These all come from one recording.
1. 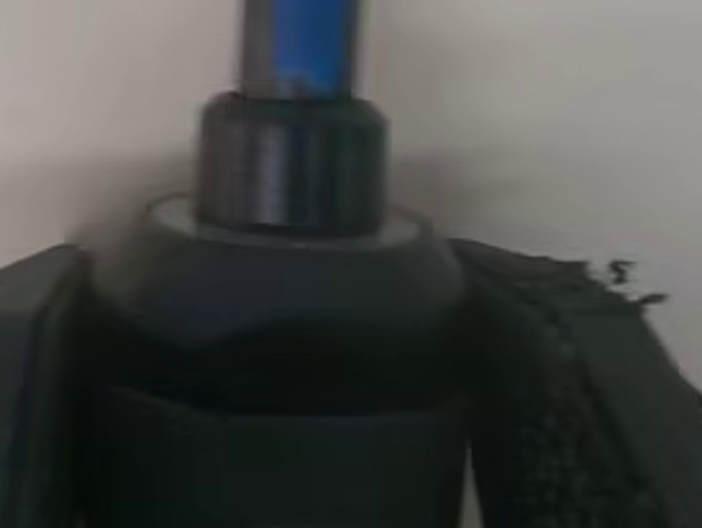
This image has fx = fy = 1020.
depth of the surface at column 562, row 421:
77mm
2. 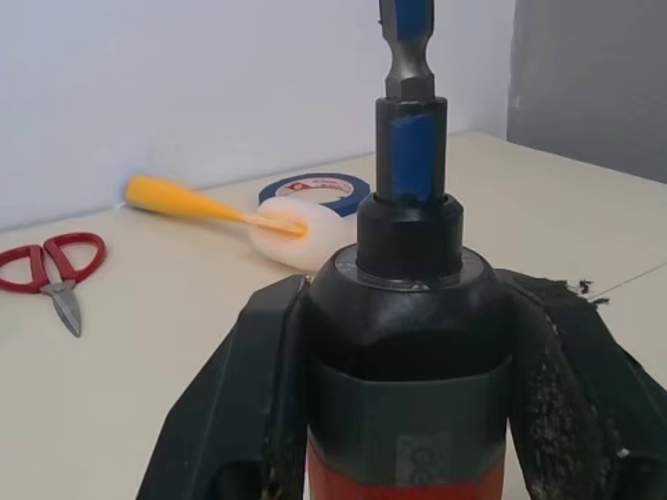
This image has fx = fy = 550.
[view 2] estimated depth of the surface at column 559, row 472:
68mm
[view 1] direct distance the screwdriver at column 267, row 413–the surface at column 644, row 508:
27mm
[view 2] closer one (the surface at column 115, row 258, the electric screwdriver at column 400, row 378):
the electric screwdriver at column 400, row 378
